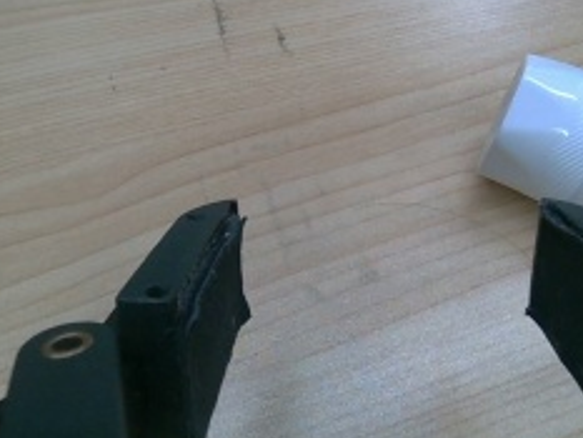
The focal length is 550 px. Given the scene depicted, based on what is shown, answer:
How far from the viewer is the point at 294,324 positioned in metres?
0.149

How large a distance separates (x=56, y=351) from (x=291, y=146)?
12.2 cm

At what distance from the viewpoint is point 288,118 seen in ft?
0.610

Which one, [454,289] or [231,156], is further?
[231,156]

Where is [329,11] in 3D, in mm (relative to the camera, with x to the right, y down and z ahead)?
(15, -82, 212)

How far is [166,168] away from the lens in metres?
0.179

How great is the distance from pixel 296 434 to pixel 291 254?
0.050 m

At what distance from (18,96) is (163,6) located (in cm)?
6.5

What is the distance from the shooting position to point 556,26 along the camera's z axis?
0.201 metres

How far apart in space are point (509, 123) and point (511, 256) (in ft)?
0.132

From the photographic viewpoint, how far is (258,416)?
13.8cm

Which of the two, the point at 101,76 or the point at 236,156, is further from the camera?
the point at 101,76

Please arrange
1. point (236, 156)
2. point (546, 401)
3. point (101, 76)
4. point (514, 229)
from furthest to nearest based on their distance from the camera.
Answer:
point (101, 76) > point (236, 156) > point (514, 229) > point (546, 401)

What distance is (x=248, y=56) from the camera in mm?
202

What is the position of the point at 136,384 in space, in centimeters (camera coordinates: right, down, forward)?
(-2.0, 2.1, 7.1)

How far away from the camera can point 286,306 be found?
0.152 metres

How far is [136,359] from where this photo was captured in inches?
2.77

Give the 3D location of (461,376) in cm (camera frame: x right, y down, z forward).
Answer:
(4.4, 4.1, 13.8)

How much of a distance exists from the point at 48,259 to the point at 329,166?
0.291ft

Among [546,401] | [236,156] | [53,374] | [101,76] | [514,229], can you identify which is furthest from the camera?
[101,76]

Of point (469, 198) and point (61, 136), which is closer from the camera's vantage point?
point (469, 198)

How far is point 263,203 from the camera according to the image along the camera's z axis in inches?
6.68

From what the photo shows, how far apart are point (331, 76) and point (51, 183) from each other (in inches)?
3.97
